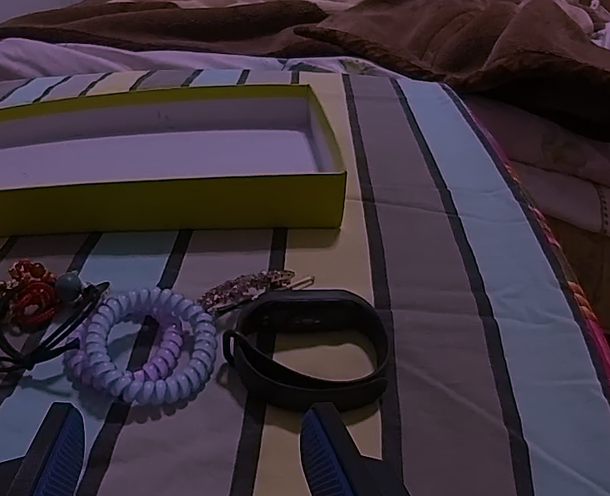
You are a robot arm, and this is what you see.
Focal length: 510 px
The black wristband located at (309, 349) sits 21.2 cm from the camera.
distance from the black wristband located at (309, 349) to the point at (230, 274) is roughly 6.1 cm
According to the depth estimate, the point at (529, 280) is 25.2 cm from the camera.
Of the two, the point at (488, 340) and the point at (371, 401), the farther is the point at (488, 340).
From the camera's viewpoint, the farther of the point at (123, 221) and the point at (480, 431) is the point at (123, 221).
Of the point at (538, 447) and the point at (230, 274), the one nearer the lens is the point at (538, 447).
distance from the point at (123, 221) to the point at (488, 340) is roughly 19.7 cm
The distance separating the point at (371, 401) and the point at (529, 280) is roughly 12.0 cm.
